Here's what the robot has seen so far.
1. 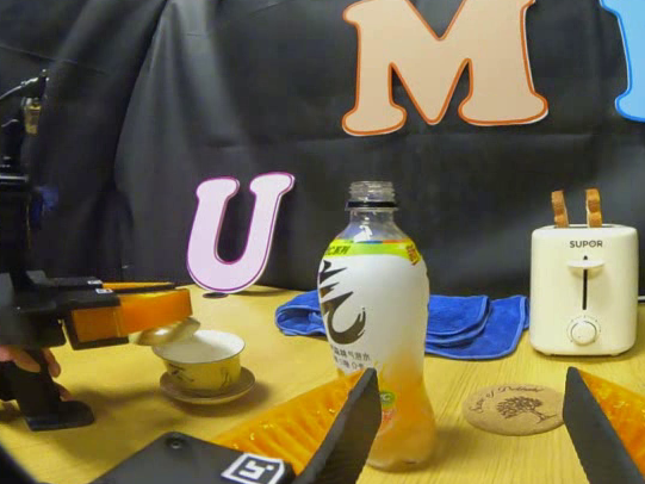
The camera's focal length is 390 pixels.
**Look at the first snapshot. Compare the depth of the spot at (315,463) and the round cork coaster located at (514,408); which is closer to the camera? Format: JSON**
{"answer": "spot at (315,463)"}

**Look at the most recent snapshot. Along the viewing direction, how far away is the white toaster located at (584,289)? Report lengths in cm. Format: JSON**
{"answer_cm": 30.6}

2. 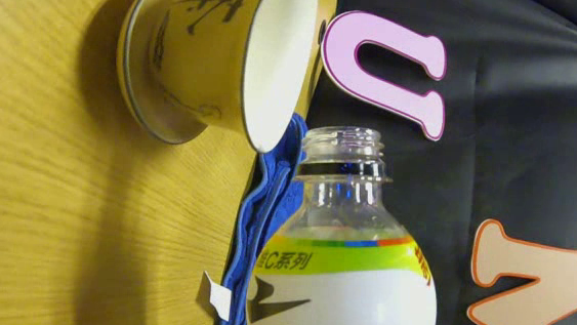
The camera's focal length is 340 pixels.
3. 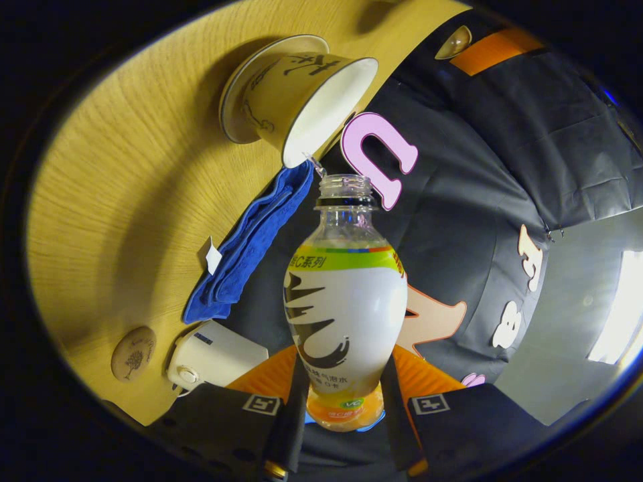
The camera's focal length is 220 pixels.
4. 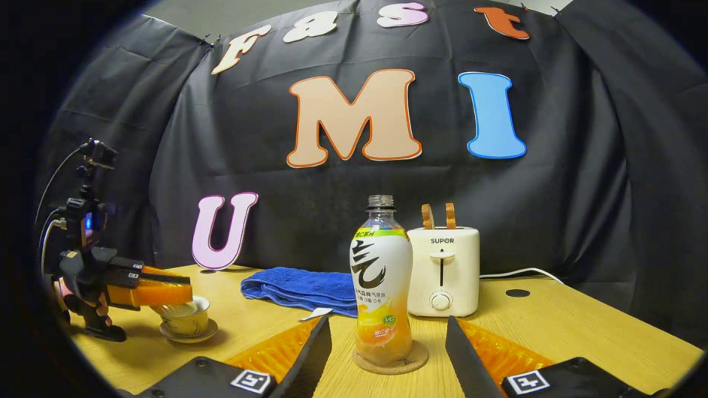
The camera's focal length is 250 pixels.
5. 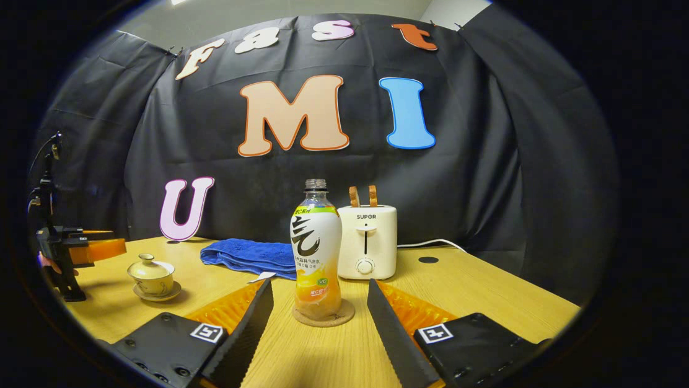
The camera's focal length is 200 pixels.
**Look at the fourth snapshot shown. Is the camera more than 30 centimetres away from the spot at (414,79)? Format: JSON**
{"answer": true}

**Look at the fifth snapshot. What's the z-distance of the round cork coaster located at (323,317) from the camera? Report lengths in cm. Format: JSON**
{"answer_cm": 21.8}

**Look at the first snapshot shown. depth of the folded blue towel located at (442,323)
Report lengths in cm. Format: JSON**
{"answer_cm": 47.5}

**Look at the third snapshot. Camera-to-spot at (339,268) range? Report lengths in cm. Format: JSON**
{"answer_cm": 7.8}

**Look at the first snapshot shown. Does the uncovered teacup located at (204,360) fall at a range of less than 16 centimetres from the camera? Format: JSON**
{"answer": false}

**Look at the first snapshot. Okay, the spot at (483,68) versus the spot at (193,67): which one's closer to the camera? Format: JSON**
{"answer": "spot at (483,68)"}

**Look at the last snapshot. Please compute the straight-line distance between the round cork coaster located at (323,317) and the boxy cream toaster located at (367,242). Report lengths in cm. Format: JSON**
{"answer_cm": 17.1}

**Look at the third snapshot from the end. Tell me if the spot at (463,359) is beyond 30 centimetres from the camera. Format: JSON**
{"answer": true}

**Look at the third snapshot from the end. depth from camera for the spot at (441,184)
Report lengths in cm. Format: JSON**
{"answer_cm": 54.9}

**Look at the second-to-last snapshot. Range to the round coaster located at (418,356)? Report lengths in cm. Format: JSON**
{"answer_cm": 21.6}

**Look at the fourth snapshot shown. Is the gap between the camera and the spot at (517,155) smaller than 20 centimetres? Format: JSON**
{"answer": false}

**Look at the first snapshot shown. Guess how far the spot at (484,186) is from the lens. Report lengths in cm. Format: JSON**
{"answer_cm": 57.1}

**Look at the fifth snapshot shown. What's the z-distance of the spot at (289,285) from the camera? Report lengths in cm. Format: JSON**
{"answer_cm": 33.0}

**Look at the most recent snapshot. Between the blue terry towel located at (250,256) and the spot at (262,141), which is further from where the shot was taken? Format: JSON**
{"answer": "spot at (262,141)"}

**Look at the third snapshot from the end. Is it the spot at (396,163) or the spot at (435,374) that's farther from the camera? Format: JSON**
{"answer": "spot at (396,163)"}

